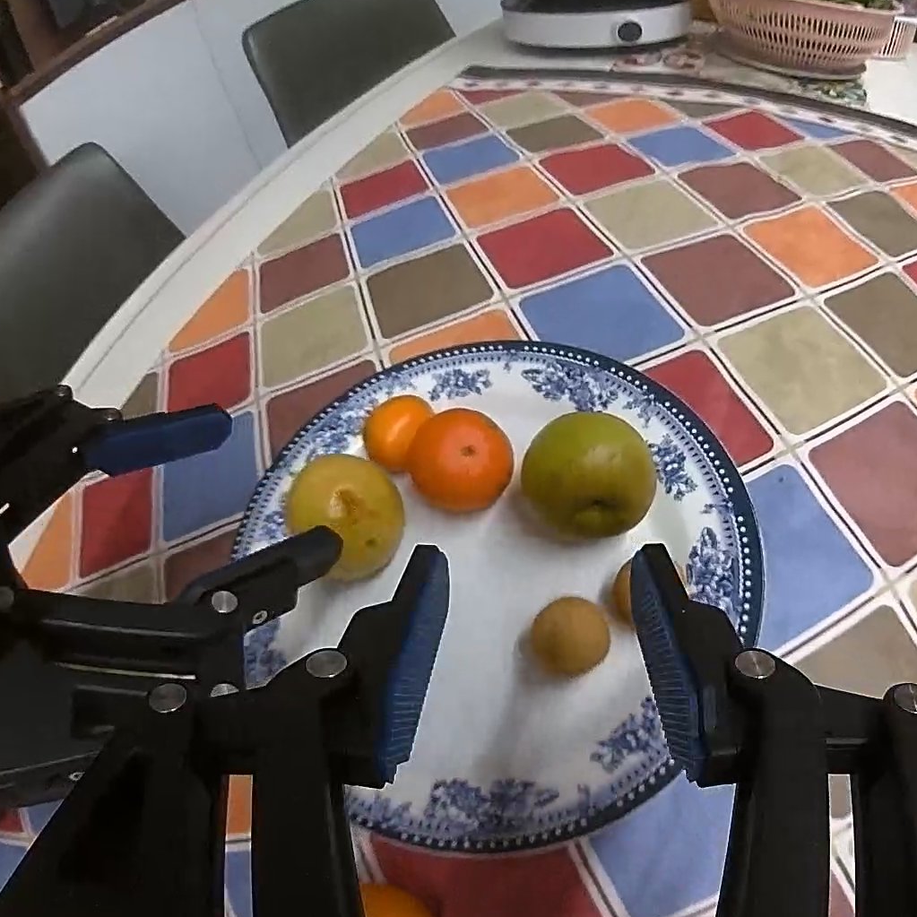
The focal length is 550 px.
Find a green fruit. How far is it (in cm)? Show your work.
Pixel: (588, 474)
Edges: (520, 475), (656, 475)
Span in pixels = 656 - 520 = 136 px
Physical span ~ 4.9 cm
Depth = focal length * physical span / span in pixels = 550 * 4.9 / 136 = 19.8 cm
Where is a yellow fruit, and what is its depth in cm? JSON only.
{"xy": [346, 515], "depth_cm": 18.7}
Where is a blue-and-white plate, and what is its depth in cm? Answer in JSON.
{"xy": [494, 780], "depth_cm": 15.7}
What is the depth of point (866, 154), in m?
0.38
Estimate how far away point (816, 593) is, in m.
0.19
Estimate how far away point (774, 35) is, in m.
0.44
